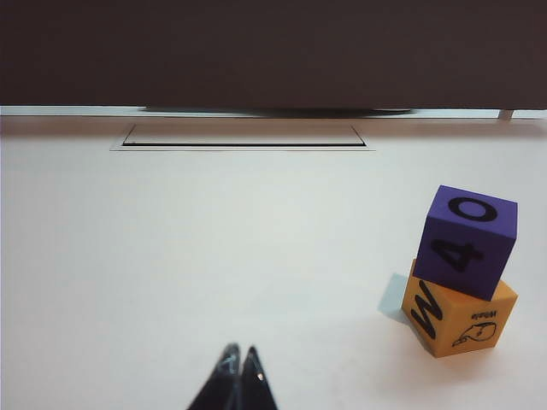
<question>What is the distance that the fingertips are from the purple block? (Unit: cm) No need to be exact. Number only.</question>
<answer>19</answer>
